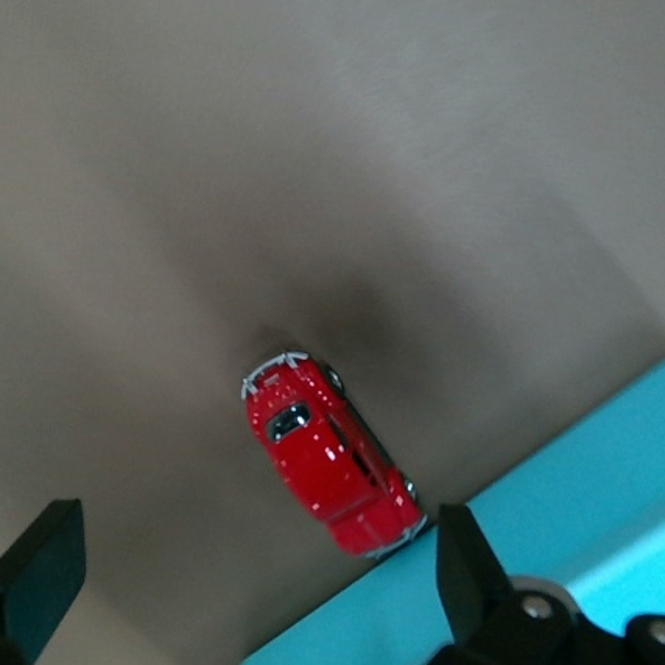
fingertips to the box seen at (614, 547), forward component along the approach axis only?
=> Roughly 3.8 centimeters ahead of the tips.
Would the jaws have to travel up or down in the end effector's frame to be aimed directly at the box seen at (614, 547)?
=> Shift down.
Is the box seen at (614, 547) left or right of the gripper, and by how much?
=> Close to 11.8 centimeters right.
